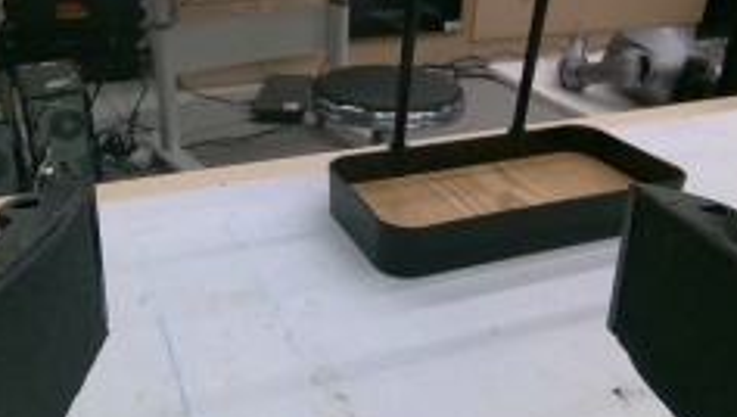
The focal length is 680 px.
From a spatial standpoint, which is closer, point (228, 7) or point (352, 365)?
point (352, 365)

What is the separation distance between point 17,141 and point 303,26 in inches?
38.16

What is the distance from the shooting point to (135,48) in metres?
2.67

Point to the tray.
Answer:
[502,200]

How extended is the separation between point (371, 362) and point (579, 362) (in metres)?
0.09

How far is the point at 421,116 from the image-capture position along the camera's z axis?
1.29 m

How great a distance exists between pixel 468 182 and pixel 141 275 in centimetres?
21.6

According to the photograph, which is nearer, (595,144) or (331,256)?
(331,256)

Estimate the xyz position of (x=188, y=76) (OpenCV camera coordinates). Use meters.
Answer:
(-0.726, -0.531, 2.634)

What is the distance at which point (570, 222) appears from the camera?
0.39 metres

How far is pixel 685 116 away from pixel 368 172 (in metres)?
0.32

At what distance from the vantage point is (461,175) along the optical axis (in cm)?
45.7

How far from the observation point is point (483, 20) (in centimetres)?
293.2

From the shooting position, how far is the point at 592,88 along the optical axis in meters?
2.61

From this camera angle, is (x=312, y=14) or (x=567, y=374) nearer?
(x=567, y=374)

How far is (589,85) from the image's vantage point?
2592 mm

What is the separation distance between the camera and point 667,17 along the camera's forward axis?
330.3 centimetres

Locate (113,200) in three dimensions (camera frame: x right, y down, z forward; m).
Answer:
(-0.168, -0.005, 0.429)
